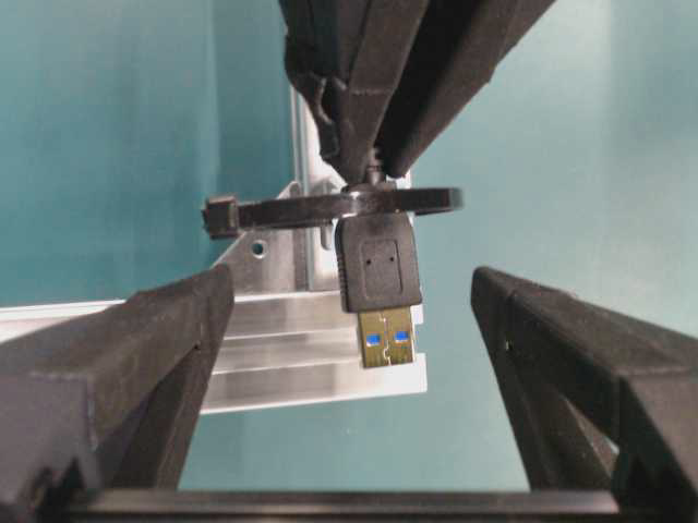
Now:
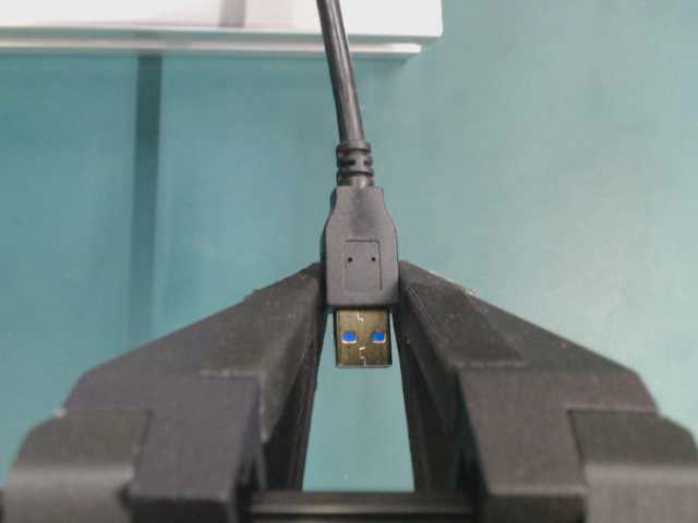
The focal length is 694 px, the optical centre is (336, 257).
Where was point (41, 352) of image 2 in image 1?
out of view
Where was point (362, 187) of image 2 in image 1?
moved
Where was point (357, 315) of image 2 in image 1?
moved
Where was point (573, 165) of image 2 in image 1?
hidden
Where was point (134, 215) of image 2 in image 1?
out of view
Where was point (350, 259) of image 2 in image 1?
moved
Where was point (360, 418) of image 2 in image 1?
out of view
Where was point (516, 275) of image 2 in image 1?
out of view
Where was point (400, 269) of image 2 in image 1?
moved
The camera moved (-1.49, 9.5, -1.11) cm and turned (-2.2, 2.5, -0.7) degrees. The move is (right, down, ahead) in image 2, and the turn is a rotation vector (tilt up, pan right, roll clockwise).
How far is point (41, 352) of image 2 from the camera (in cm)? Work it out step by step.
Match in image 1: out of view, so can't triangulate
Estimated depth ~ 20.7 cm
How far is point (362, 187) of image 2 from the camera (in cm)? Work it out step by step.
Match in image 1: it moved, so can't triangulate
Estimated depth ~ 13.5 cm
